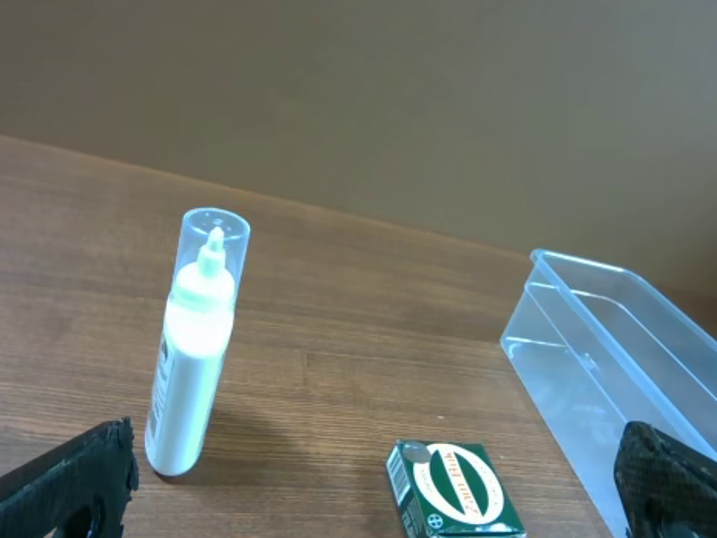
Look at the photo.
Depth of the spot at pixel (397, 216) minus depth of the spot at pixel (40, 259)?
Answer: 26.3 centimetres
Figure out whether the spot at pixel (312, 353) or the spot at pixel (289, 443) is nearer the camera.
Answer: the spot at pixel (289, 443)
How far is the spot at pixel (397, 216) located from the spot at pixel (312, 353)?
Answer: 30.7 centimetres
